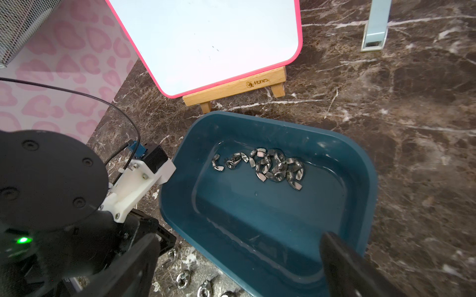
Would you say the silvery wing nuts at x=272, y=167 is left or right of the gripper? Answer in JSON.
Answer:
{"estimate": "right"}
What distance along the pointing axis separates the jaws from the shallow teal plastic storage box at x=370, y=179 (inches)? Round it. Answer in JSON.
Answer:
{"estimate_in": 2}
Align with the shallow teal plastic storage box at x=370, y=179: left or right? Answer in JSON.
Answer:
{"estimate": "right"}
